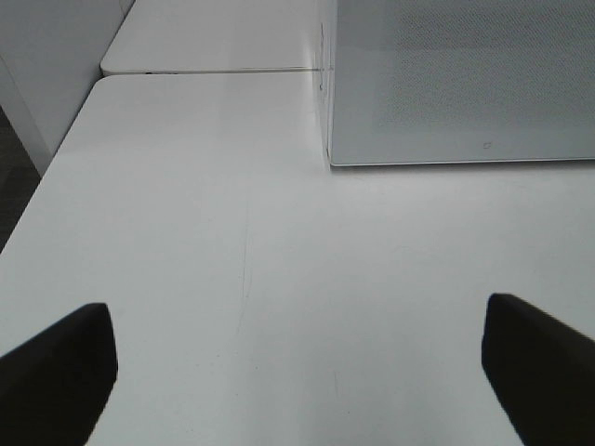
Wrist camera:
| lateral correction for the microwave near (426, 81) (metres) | right 0.133 |
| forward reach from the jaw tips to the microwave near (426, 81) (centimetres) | 36.1 |
